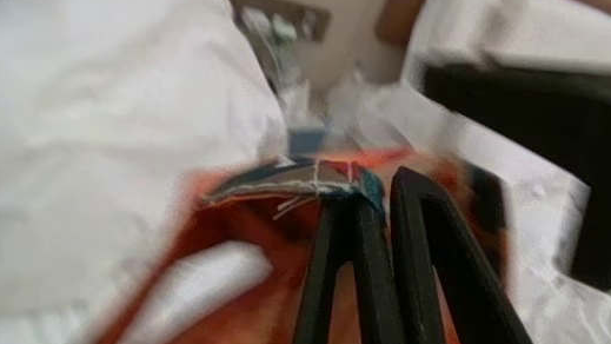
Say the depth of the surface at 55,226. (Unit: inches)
About 38 inches.
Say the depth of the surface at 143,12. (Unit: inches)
About 45 inches.
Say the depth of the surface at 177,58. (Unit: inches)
About 46 inches.
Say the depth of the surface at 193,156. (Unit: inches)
About 45 inches.
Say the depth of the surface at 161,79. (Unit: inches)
About 44 inches.
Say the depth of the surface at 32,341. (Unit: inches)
About 37 inches.
